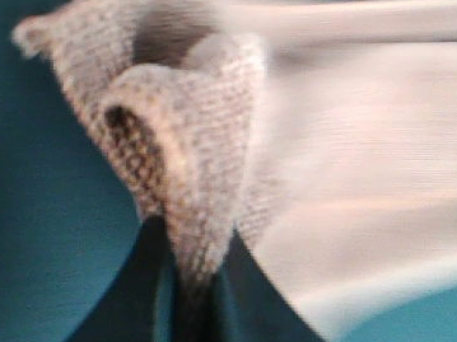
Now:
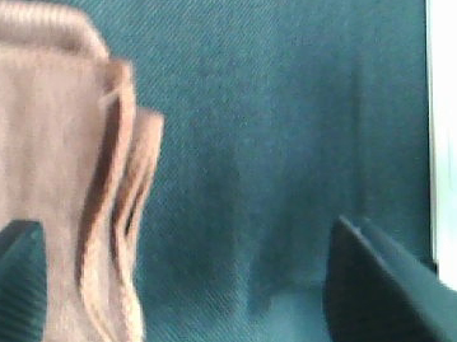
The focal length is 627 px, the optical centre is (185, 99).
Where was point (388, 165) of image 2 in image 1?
out of view
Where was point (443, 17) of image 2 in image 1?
out of view
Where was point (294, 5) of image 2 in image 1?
out of view
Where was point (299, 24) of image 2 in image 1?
out of view
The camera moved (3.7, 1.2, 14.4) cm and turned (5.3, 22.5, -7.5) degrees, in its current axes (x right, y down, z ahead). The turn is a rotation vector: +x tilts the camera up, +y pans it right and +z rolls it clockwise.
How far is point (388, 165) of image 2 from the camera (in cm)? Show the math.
Match in image 1: out of view, so can't triangulate
Estimated depth ≈ 36.0 cm
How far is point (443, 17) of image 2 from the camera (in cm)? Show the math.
Match in image 1: out of view, so can't triangulate
Estimated depth ≈ 38.4 cm
